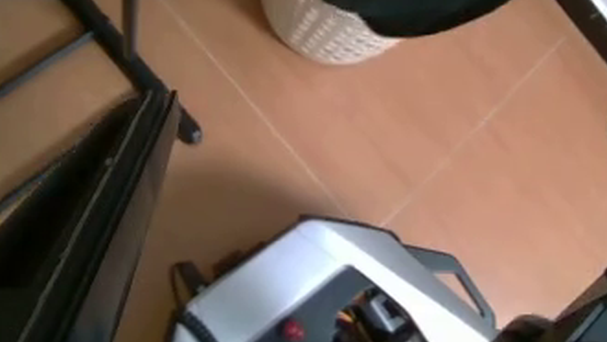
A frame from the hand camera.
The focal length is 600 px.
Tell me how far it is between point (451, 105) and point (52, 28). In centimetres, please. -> 86
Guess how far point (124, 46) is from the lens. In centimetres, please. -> 109
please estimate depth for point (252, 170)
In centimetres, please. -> 124
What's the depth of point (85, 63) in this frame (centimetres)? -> 117
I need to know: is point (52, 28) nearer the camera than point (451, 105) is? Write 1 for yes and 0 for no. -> 1
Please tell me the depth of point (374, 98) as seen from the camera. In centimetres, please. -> 134
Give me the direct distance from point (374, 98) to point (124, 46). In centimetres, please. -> 54
